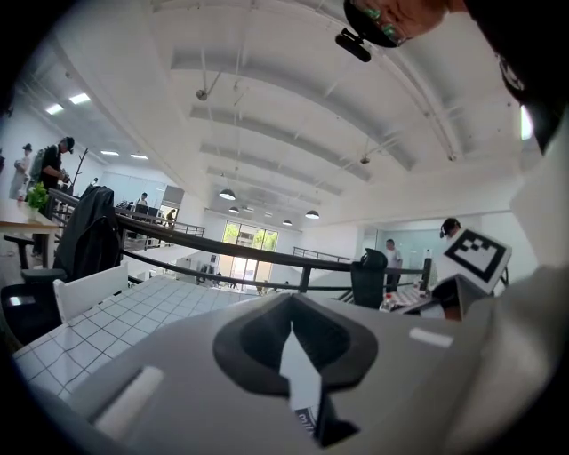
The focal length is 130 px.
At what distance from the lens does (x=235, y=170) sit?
14.313ft

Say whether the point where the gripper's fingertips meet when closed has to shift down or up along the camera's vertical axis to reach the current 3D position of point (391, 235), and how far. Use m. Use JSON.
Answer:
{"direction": "down", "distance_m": 0.264}

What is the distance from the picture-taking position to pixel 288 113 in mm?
2302

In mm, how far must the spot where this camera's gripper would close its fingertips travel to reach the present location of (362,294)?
1039

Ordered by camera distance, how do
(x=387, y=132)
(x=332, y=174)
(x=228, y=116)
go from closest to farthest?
(x=387, y=132)
(x=228, y=116)
(x=332, y=174)

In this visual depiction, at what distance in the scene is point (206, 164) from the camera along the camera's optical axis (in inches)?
165.42

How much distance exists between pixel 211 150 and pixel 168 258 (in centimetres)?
344.7

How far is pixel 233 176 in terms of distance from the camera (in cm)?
472.9

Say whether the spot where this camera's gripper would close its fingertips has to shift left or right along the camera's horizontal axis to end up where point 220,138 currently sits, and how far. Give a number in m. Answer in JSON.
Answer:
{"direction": "left", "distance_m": 1.848}

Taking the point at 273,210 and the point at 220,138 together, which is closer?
the point at 220,138

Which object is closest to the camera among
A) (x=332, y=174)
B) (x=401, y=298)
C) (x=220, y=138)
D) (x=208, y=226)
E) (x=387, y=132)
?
(x=401, y=298)

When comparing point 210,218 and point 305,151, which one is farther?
point 210,218

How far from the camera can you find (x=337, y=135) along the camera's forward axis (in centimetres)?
261.1

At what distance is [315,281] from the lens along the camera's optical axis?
9.200ft

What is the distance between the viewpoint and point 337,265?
1.07 metres

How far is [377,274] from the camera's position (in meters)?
0.99

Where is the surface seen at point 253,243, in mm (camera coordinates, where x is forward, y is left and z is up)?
(5869, 1474, -690)

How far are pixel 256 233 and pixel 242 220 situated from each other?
2.779 ft

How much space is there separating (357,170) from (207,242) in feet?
14.11

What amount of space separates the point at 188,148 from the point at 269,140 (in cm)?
231.3

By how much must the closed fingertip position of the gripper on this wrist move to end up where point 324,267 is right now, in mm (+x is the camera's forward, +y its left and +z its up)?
(936, -303, -276)

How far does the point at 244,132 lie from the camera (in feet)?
9.55

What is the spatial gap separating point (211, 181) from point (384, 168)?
20.626 feet

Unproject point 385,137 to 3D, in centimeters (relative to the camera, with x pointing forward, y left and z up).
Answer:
(216.7, -211.9, 195.0)

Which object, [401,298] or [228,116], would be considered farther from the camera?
[228,116]

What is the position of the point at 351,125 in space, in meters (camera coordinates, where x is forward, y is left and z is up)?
(1.995, -1.205, 1.902)

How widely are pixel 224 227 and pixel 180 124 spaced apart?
13.470ft
